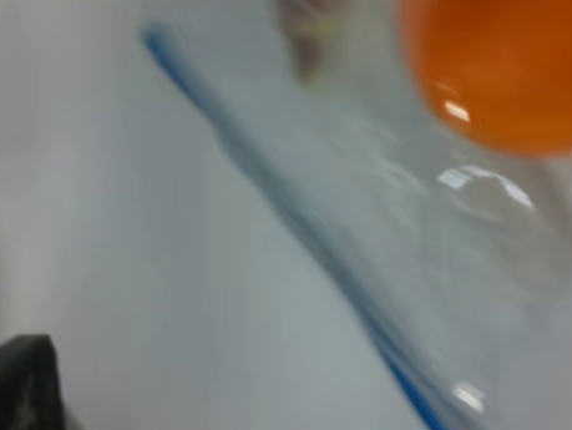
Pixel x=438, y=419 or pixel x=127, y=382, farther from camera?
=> Pixel x=127, y=382 is deeper.
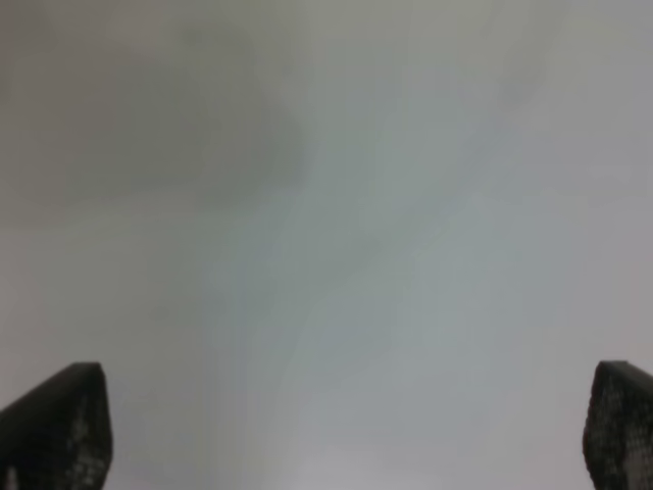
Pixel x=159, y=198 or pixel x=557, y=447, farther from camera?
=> Pixel x=557, y=447 is deeper.
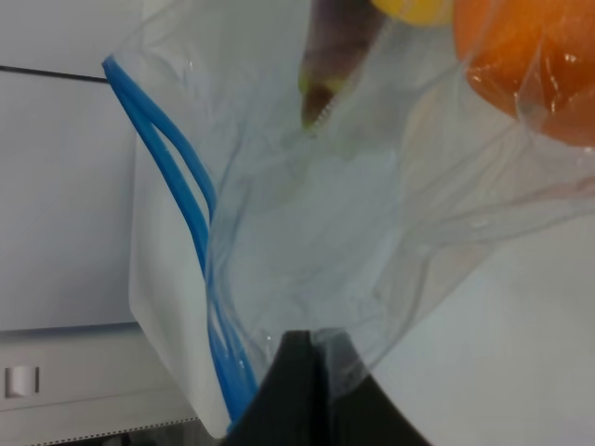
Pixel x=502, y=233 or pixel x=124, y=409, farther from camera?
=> Pixel x=124, y=409 is deeper.
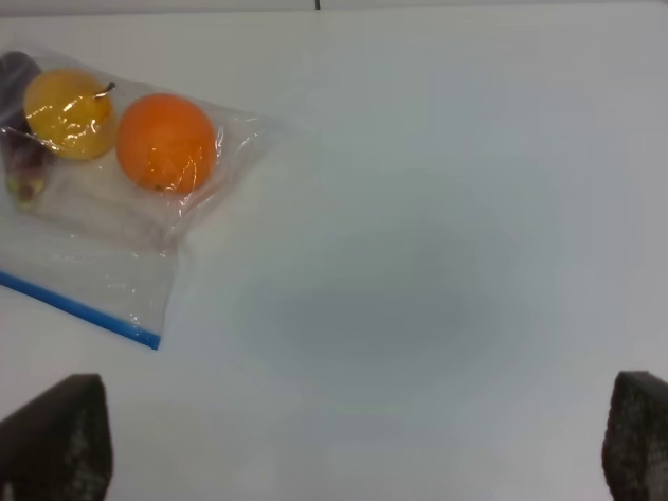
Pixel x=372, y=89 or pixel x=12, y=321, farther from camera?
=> Pixel x=372, y=89 is deeper.
